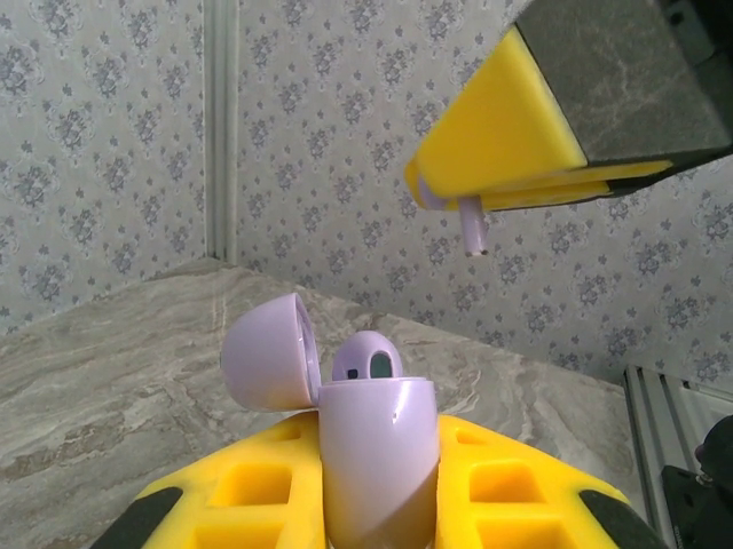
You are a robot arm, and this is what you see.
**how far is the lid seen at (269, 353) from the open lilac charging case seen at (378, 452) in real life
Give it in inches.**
about 1.1 inches

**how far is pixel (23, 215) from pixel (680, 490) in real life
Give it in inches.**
about 30.4 inches

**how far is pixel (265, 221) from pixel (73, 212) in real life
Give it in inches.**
about 12.8 inches

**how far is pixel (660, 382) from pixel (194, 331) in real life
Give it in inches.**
about 25.4 inches

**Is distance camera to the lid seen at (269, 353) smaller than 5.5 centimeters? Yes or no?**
no

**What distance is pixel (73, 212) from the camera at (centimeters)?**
about 60.3 centimeters

